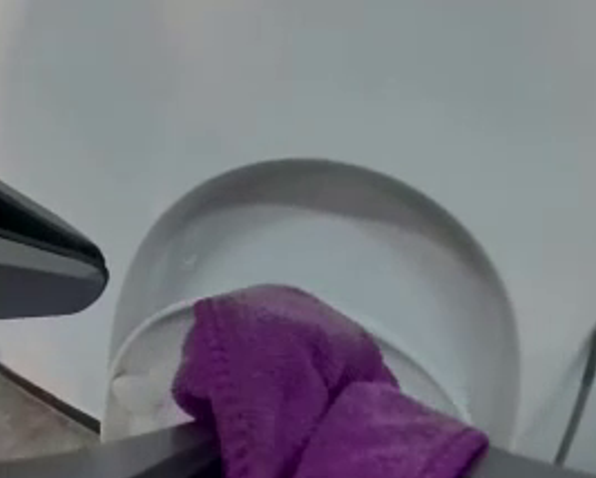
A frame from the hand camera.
Determine the additional camera distance of point <59, 242> over point <255, 385>.
A) 4cm B) 7cm C) 2cm
=> B)
What distance is there between point <5, 106> and point <77, 403>?
A) 98cm B) 50cm
=> A)
At what distance from the camera does point <5, 106> appear?
A) 152cm B) 35cm C) 73cm
=> C)
What's the straight distance from point <59, 242> over to point <12, 195>?
A) 44cm B) 20cm C) 4cm D) 9cm
=> C)
quick q: point <77, 403> under 50cm from the cam?
A) No B) Yes
=> A)
Measured from the camera, is point <501, 184> farther than point <12, 195>?
A) No B) Yes
=> B)
